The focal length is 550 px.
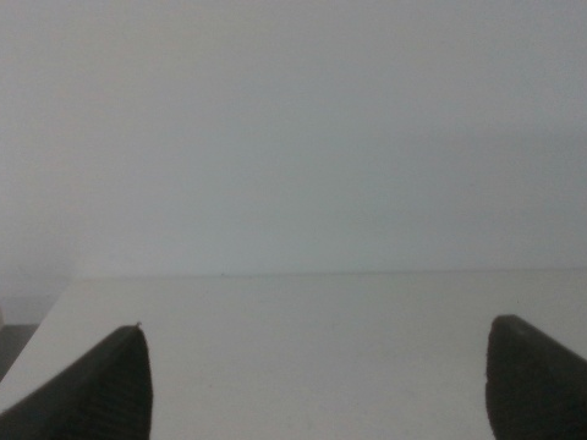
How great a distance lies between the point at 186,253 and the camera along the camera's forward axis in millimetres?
653

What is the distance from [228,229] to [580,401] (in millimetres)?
574

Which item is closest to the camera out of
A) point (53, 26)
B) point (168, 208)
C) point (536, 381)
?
point (536, 381)

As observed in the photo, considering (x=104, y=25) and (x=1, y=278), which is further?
(x=1, y=278)

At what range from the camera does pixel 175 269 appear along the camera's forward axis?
2.168 ft

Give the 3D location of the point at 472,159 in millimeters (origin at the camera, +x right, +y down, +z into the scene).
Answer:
(204, -69, 627)

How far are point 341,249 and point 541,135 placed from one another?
10.24 inches

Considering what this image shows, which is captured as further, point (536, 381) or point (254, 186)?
point (254, 186)

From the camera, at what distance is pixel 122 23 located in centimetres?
56.1

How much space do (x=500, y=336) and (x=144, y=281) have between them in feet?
1.931

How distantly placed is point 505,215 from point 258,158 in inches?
11.84

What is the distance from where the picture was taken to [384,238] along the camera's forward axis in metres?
0.659

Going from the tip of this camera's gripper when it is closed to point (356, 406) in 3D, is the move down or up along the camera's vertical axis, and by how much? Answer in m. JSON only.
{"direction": "down", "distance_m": 0.119}

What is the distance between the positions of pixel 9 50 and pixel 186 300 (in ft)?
1.022

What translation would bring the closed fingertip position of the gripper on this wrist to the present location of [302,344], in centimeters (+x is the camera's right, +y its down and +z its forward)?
(0.2, 8.9, 40.6)

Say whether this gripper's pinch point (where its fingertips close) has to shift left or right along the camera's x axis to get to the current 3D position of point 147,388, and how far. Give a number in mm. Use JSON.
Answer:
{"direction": "left", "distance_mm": 37}

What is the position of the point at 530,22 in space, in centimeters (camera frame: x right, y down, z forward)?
(24.5, -20.5, 57.2)

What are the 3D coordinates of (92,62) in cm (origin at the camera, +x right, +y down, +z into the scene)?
(-20.5, -16.1, 57.4)

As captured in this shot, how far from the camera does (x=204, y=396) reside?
1.476 feet

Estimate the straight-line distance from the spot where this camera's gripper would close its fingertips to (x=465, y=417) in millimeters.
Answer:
354

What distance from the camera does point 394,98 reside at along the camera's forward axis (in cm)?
59.7

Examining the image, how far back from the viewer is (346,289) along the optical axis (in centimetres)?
63.4

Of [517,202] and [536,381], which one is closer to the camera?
[536,381]

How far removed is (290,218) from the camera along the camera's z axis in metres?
0.642

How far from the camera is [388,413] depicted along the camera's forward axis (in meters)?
0.431

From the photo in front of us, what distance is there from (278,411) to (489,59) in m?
0.417

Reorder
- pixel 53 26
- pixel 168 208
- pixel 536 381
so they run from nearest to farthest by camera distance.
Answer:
1. pixel 536 381
2. pixel 53 26
3. pixel 168 208
